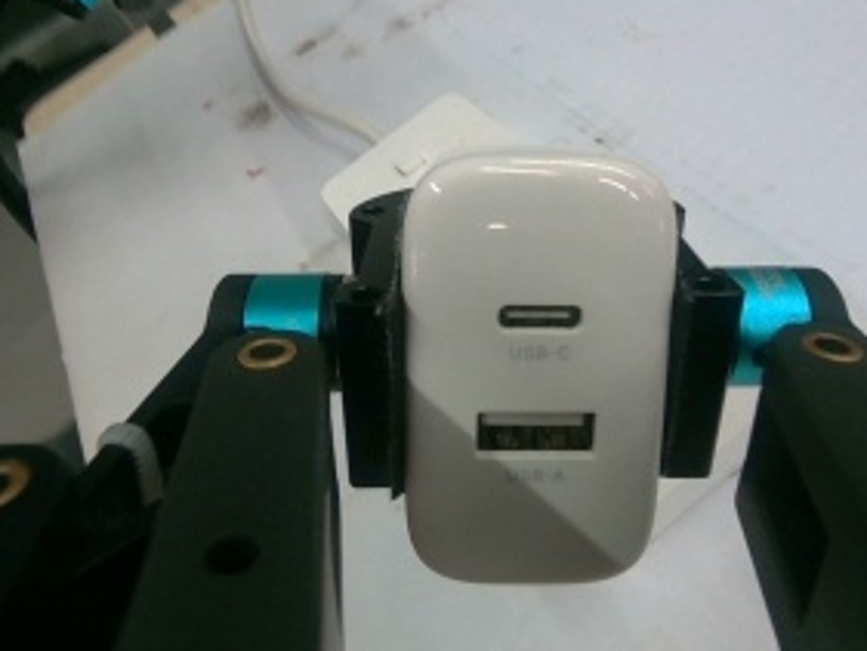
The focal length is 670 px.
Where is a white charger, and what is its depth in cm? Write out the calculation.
Location: (541, 229)
Opposite edges: (539, 152), (539, 581)
Apparent size = 581 - 152 = 429 px
Real size ≈ 5.8 cm
Distance from the camera = focal length × real size / apparent size = 670 × 5.8 / 429 = 9.1 cm
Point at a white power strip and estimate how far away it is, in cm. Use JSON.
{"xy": [448, 131], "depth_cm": 32.3}
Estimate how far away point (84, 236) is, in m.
0.432
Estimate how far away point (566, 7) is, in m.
0.392
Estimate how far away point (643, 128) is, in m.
0.321
